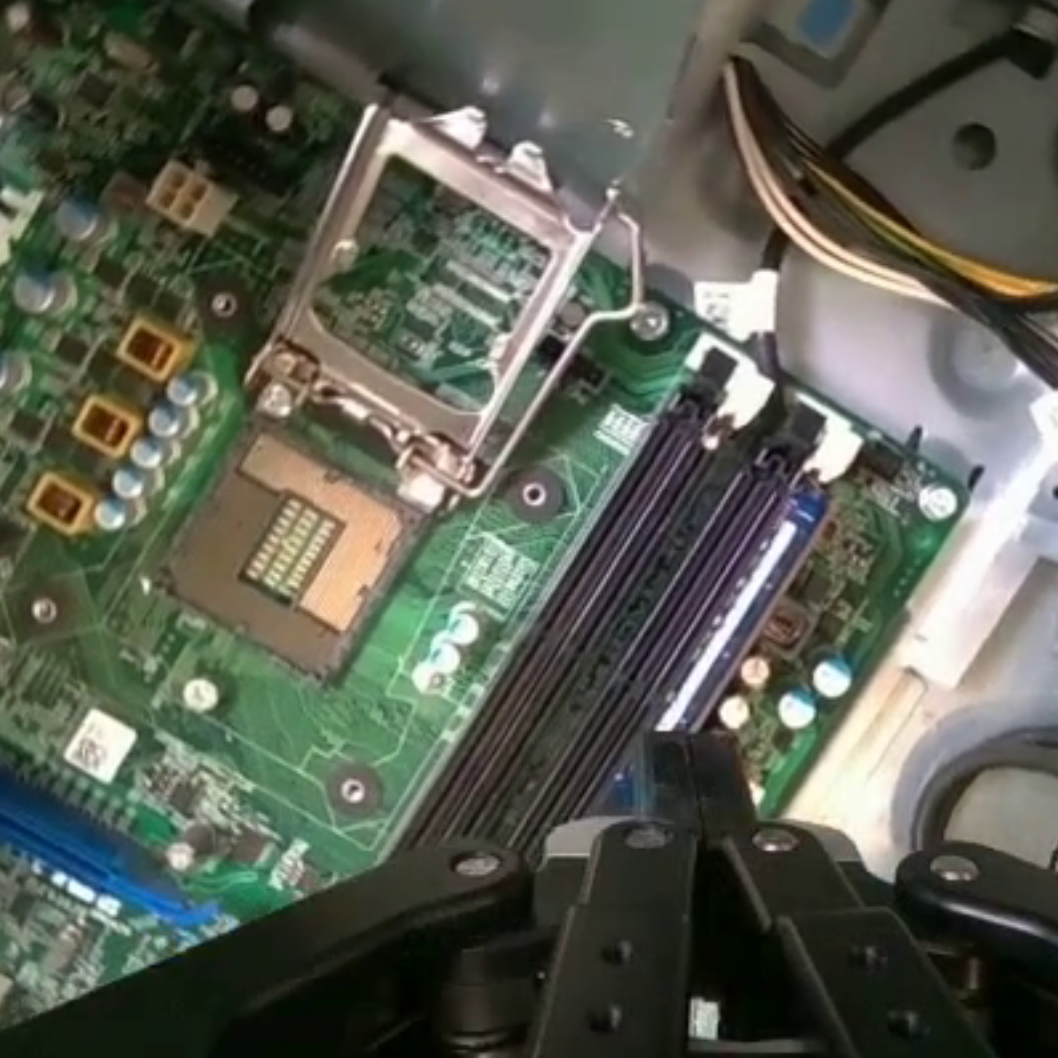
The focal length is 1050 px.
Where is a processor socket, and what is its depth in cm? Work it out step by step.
Location: (307, 532)
Edges: (206, 501), (376, 600)
Apparent size = sqrt((376 - 206)^2 + (600 - 501)^2) = 197 px
Actual size: about 4.1 cm
Depth = focal length * actual size / apparent size = 1050 * 4.1 / 197 = 21.9 cm
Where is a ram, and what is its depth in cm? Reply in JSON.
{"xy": [729, 594], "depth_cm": 21.9}
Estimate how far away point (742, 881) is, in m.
0.109
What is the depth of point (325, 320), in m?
0.216
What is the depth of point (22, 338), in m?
0.216
